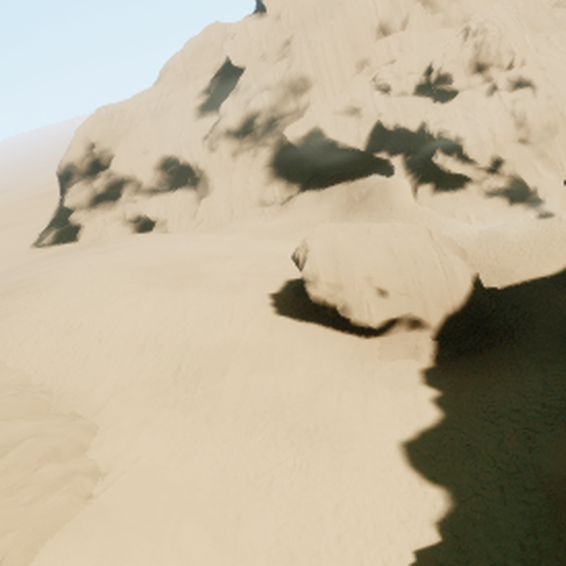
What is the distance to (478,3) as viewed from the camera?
7229 cm

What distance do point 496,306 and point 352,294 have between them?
8.26 m

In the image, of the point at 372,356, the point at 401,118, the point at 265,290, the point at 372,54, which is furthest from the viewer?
the point at 372,54

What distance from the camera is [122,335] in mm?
34251

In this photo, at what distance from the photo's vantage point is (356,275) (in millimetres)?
34018

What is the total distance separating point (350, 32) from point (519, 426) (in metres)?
55.2

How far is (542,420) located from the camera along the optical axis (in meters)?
26.1

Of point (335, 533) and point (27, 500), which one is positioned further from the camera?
point (335, 533)

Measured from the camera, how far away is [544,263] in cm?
4078

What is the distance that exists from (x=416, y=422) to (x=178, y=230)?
4978 cm

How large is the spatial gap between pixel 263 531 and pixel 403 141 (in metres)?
44.6

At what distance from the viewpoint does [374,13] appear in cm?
7113

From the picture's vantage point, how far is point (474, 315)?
33.4 m

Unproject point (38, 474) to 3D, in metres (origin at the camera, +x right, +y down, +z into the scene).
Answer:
(-7.65, 5.89, 20.24)

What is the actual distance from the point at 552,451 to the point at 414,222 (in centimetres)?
2935

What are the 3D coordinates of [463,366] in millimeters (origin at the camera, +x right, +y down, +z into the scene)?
(8070, 3722, 31008)

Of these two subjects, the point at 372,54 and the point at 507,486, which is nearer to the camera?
the point at 507,486

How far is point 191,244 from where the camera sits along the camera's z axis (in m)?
56.8

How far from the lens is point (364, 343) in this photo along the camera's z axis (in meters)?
33.1

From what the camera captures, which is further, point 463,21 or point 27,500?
point 463,21

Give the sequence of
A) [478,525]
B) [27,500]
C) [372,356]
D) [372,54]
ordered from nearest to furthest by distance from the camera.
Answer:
[27,500] → [478,525] → [372,356] → [372,54]

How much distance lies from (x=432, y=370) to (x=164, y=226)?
169 ft

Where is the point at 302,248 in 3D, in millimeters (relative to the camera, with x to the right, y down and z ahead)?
(947, -1939, 36397)
